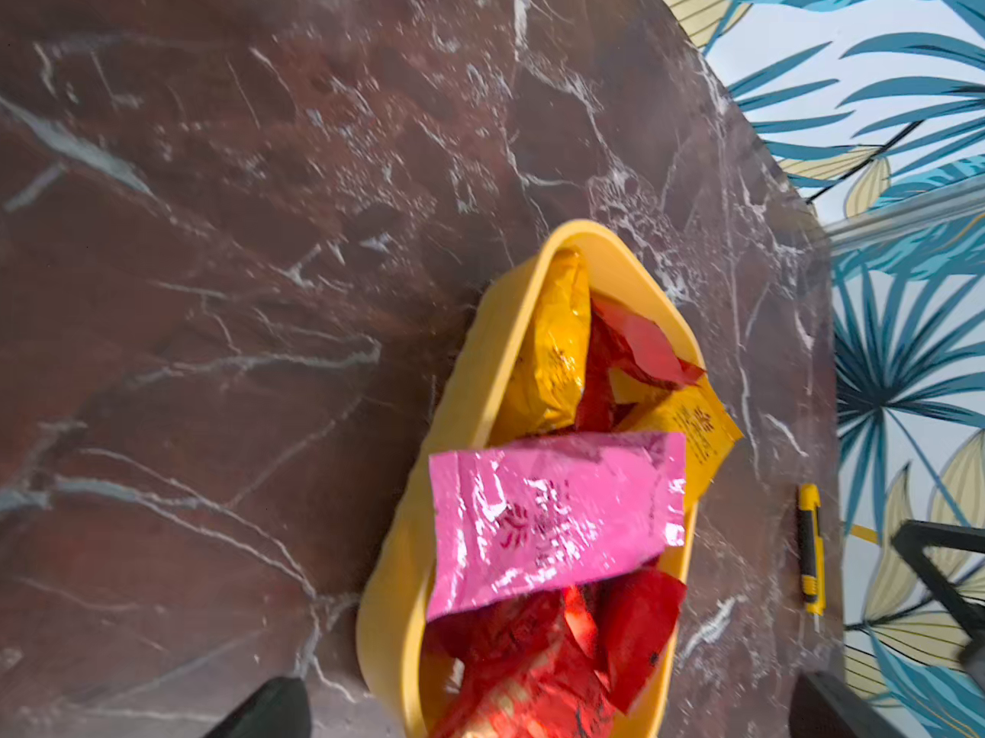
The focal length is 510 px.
If claim one is that the pink sachet at [558, 510] is narrower than the red sachet at [638, 599] and claim two is that the pink sachet at [558, 510] is wider than the red sachet at [638, 599], which is mistaken, claim one or claim two?
Answer: claim one
With only a small cloth at hand, which would be easier to cover completely, the pink sachet at [558, 510] or the red sachet at [638, 599]?
Answer: the red sachet
